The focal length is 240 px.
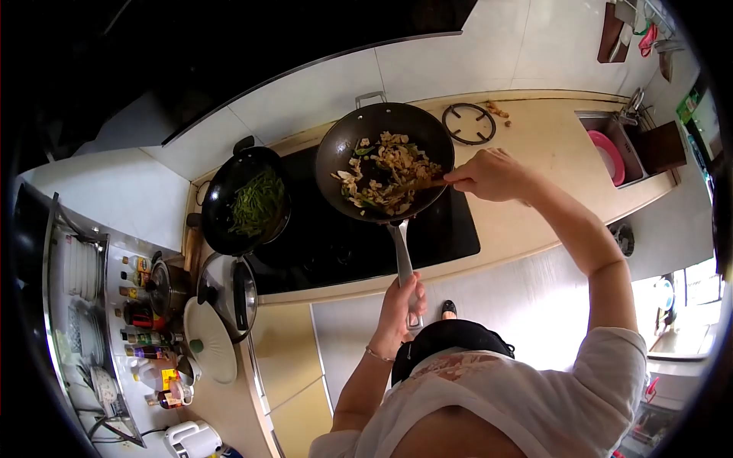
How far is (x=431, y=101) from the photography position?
65.5cm

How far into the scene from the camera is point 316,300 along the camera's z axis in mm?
586

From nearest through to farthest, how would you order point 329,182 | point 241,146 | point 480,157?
point 480,157 → point 329,182 → point 241,146

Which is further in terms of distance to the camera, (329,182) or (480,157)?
(329,182)

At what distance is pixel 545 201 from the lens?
8.93 inches

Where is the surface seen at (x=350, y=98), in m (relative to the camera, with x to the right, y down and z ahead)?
(-0.064, -0.364, 0.629)

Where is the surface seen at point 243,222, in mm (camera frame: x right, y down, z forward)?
(-374, 2, 609)

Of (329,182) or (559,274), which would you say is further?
(559,274)

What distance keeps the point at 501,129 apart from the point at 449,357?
655mm

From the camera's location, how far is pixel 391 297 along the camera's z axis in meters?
0.382

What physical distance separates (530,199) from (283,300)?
2.021ft

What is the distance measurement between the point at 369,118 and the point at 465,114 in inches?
12.74

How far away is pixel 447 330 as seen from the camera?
0.456m

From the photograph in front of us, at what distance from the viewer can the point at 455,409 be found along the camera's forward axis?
0.200 meters

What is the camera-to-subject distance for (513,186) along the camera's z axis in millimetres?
250

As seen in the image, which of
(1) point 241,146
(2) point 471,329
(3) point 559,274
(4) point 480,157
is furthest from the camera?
(3) point 559,274

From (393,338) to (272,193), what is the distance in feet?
1.593

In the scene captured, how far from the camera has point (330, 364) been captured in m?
1.192

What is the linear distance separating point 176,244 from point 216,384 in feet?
1.753

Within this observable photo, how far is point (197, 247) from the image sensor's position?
683 millimetres

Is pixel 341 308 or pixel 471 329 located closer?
pixel 471 329

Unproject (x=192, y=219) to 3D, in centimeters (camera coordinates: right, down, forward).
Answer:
(-72.1, -0.8, 74.0)

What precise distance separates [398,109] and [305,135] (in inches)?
13.26
